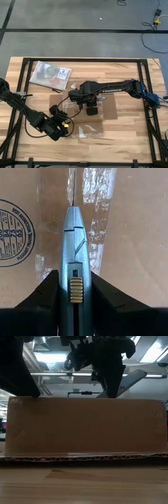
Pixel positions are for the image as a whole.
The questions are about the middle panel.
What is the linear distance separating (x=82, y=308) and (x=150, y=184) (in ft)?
0.33

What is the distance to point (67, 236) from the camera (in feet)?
0.28

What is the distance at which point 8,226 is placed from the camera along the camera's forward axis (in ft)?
0.34

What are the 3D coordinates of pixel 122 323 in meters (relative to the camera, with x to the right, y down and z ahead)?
(0.013, 0.025, 0.056)

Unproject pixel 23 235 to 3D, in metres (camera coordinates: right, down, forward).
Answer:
(-0.046, -0.012, 0.110)

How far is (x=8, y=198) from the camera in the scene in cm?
9.6

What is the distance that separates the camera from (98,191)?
108mm

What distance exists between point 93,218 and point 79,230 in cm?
3.4

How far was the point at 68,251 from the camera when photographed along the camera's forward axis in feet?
0.27

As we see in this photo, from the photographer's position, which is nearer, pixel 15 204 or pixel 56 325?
pixel 56 325

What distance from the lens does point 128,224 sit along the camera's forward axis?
12.9cm

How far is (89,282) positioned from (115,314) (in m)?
0.03

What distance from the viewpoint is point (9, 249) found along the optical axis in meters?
0.11

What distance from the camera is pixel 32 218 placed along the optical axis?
0.11 meters

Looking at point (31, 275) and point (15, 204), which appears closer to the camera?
point (15, 204)

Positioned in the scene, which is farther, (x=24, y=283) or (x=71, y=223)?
(x=24, y=283)

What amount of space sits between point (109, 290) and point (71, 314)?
0.02m
